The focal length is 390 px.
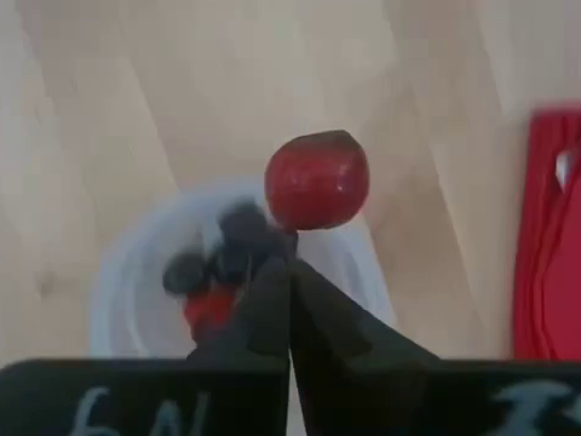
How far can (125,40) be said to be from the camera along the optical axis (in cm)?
20.6

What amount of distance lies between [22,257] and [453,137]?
25.5 cm

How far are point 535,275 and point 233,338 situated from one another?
0.222 metres

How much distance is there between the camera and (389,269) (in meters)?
0.235

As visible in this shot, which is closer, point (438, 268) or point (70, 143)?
point (70, 143)

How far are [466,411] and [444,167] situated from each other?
215mm

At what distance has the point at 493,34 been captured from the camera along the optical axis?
0.757 feet

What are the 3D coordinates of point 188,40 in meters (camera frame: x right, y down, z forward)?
(-0.056, -0.098, 0.210)

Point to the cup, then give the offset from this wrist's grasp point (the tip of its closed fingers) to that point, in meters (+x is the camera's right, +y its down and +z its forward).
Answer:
(139,273), offset (-0.086, 0.013, 0.106)

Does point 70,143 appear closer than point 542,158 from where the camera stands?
Yes

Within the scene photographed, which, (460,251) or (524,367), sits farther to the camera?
(460,251)

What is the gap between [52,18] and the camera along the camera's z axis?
200 mm

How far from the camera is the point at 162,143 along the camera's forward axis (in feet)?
0.698

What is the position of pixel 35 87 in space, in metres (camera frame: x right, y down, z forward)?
(-0.140, -0.072, 0.201)

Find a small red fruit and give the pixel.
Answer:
(317, 179)

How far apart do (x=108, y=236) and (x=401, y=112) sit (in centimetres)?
18.0

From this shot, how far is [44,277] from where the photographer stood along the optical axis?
0.209 m

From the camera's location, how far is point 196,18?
21.0cm

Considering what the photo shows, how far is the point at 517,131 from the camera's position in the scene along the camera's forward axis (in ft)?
0.779
